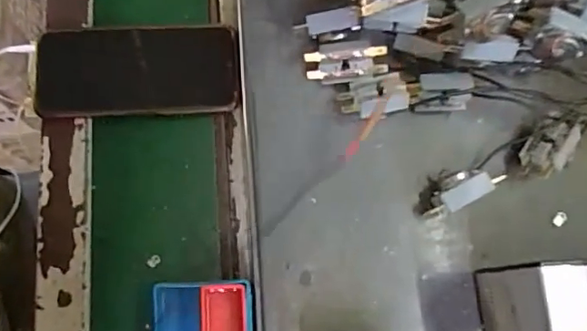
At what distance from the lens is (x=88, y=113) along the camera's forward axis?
40.3 centimetres

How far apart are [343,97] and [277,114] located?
53mm

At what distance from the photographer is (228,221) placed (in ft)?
1.33

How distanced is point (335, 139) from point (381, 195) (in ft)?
0.18

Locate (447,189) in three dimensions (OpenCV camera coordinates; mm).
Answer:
(109, 17, 382)

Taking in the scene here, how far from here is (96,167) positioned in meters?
0.40

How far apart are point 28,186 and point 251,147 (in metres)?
0.27

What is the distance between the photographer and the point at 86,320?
1.225ft

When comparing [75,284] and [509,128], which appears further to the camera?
[509,128]

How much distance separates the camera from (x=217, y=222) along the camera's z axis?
40.6 centimetres

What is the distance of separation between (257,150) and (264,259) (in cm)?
8.3

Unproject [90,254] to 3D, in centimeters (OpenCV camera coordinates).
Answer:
(-15.6, 6.9, 38.4)

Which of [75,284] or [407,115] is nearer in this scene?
[75,284]

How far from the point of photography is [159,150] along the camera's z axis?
409mm

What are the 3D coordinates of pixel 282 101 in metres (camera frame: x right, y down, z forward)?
(-0.009, -0.050, 0.404)

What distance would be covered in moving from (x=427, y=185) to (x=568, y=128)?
109 millimetres

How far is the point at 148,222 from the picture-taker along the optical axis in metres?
0.40

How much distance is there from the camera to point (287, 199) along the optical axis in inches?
15.42

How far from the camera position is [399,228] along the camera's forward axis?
0.40 meters

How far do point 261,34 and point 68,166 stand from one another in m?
0.19
